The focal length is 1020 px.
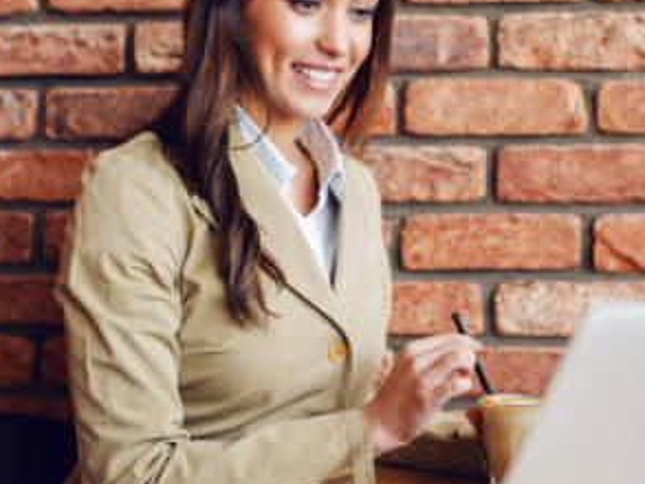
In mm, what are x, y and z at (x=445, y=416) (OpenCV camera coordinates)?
(153, 216, 1261)

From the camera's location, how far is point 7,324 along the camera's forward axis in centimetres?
164

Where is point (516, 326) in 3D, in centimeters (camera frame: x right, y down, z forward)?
(29, 13, 150)

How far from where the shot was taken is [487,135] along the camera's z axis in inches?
59.0

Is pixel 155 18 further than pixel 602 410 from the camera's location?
Yes

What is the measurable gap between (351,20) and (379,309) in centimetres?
40

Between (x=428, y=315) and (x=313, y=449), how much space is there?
0.48 meters

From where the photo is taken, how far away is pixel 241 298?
1.26 metres

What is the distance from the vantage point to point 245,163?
1.33m

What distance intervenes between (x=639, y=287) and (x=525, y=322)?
17 cm

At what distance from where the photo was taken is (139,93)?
1.59 m

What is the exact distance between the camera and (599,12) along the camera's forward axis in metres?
1.46

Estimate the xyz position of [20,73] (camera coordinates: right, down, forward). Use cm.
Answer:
(-47, -26, 163)

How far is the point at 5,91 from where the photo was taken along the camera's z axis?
163 cm

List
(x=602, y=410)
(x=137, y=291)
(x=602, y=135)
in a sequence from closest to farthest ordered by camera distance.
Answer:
(x=602, y=410), (x=137, y=291), (x=602, y=135)

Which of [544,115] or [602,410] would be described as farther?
[544,115]

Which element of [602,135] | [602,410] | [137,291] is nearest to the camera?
[602,410]

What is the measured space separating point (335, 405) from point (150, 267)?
0.31 metres

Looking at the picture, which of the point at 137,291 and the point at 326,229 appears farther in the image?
the point at 326,229

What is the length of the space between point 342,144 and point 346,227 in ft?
0.69

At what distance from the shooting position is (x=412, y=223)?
5.03 ft

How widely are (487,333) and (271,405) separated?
15.2 inches

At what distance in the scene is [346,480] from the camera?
1.08 meters
